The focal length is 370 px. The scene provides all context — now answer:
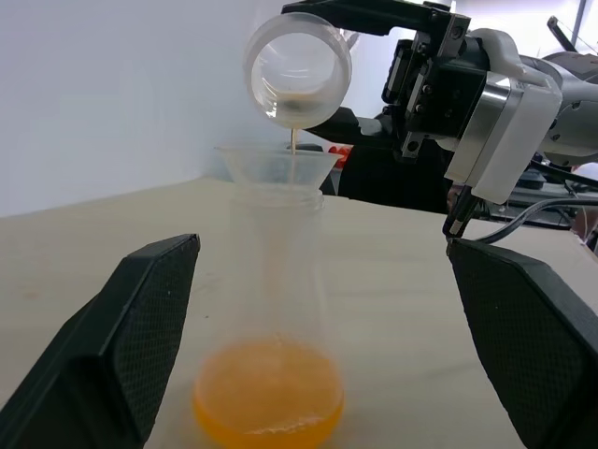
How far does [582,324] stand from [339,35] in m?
0.15

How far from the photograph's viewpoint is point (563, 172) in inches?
10.51

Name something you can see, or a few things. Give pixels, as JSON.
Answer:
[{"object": "funnel", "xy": [277, 164]}, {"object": "bottle", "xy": [276, 270]}]

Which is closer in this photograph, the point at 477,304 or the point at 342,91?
the point at 477,304

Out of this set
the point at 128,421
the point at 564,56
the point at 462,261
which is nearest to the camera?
the point at 128,421

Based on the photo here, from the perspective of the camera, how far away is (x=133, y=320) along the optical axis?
2.46 inches

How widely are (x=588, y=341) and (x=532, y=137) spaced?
0.13 metres

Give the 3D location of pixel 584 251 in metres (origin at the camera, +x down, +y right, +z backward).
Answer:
(0.040, 0.471, -0.600)

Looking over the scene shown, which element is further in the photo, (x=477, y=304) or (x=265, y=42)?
(x=265, y=42)

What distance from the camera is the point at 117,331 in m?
0.06

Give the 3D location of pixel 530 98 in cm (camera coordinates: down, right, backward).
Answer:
(-5.4, 9.8, -15.4)

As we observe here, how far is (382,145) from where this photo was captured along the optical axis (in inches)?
8.62

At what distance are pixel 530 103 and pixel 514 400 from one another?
0.13 m

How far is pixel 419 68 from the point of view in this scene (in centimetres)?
18.8

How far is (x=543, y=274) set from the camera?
0.07m

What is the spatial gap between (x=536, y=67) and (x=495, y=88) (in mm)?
57

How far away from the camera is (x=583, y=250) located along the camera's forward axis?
60.0cm

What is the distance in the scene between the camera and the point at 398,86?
205mm
